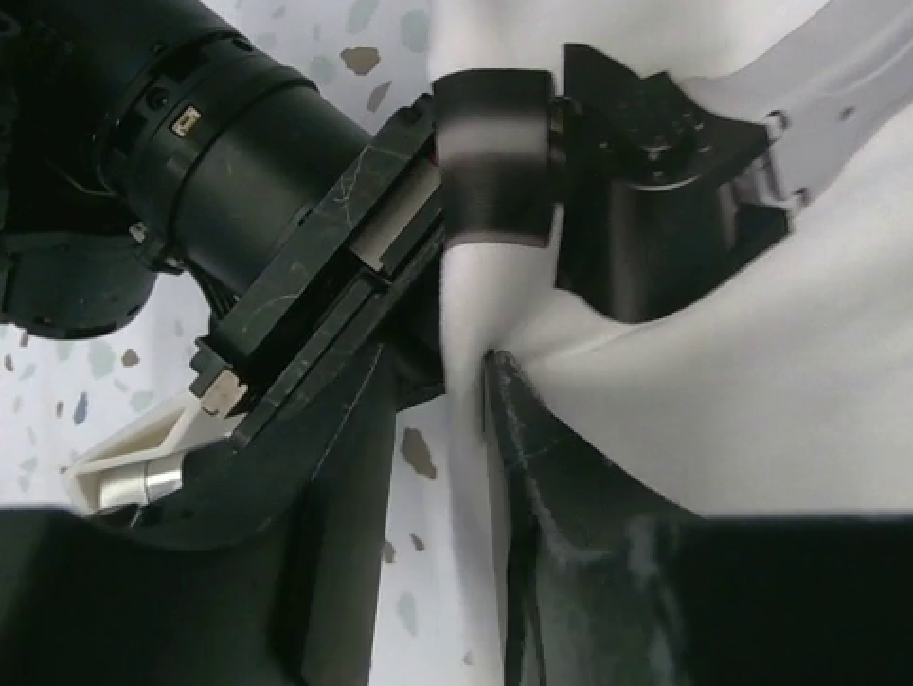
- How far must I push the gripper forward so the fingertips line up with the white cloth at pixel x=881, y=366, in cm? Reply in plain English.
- Ignoring sideways offset, the white cloth at pixel x=881, y=366 is ahead of the fingertips along the tool axis by 1.2 centimetres.
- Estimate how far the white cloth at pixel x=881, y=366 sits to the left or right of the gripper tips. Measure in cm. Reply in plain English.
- To be in line with the white cloth at pixel x=881, y=366, the fingertips should slide 10.3 centimetres to the right.
